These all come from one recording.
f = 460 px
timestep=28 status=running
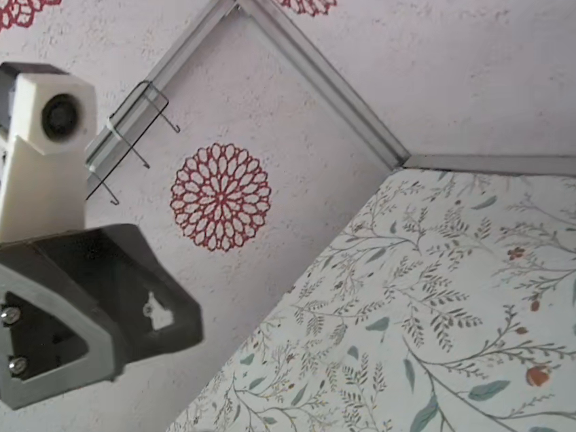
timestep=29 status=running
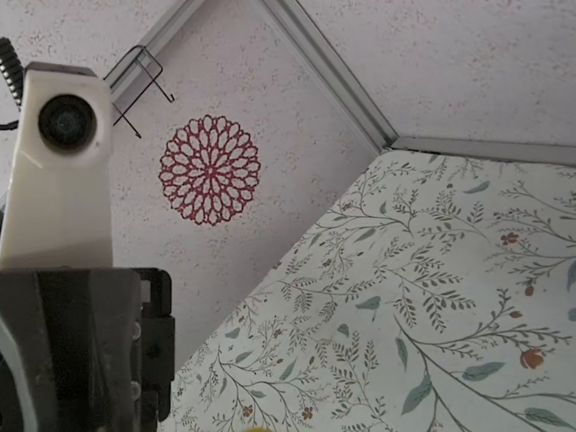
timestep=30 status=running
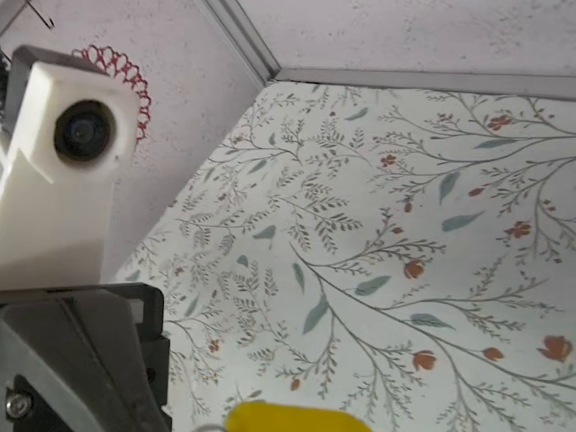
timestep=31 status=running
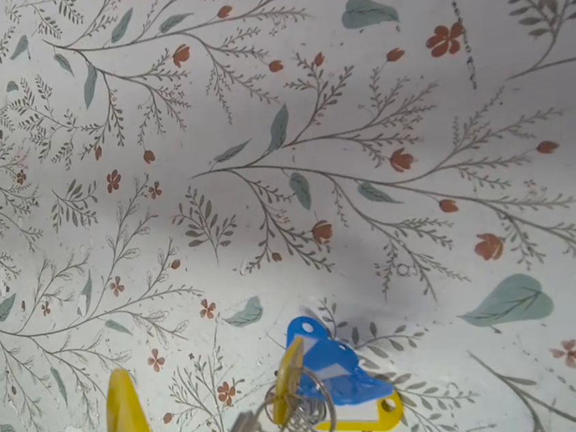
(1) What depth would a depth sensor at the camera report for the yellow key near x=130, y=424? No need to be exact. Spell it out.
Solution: Eleven centimetres.
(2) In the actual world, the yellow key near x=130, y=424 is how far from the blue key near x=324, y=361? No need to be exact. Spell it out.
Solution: Sixteen centimetres.
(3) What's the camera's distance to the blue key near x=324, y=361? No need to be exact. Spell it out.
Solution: Twenty-five centimetres.
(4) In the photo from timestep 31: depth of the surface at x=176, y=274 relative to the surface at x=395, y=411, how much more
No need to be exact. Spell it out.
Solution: Six centimetres.
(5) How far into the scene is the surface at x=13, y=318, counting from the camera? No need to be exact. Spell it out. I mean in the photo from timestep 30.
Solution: Twelve centimetres.
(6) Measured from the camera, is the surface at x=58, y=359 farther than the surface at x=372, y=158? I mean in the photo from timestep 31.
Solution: Yes.
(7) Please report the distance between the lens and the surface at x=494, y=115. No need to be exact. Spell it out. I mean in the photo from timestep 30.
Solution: Forty-seven centimetres.
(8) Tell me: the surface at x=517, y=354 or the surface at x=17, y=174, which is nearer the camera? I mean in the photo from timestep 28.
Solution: The surface at x=17, y=174.
